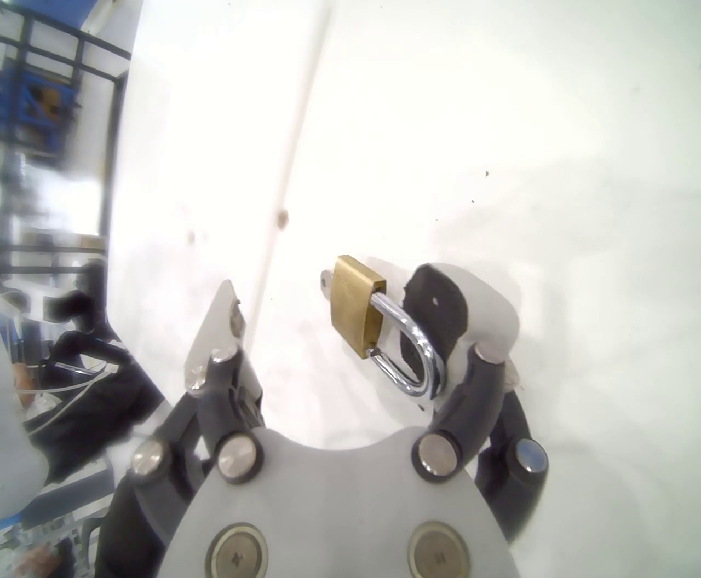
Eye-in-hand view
**At what distance from the camera does point (553, 497) appear in centimeters? Reply in plain English.**
Roughly 10.2 centimeters.

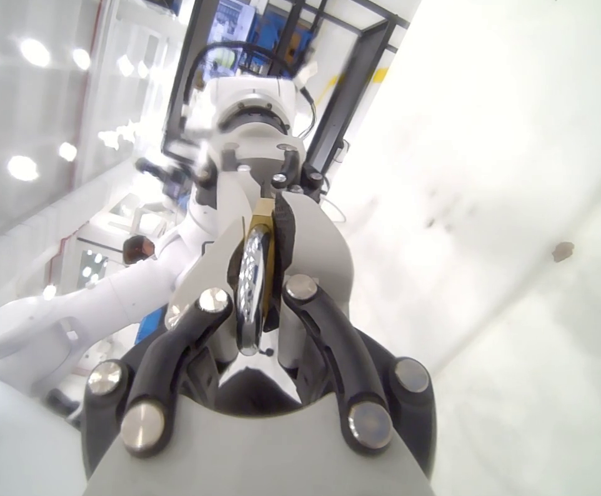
**At what distance from the camera does point (39, 157) appear in centimeters? Reply in plain English.**
Roughly 388.6 centimeters.

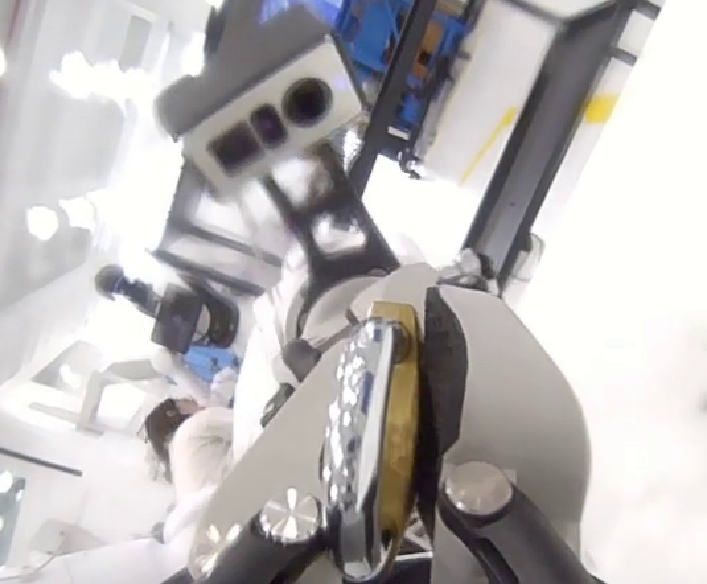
**At what distance from the camera does point (475, 52) appear in centimeters? Reply in plain English.**
Roughly 458.7 centimeters.

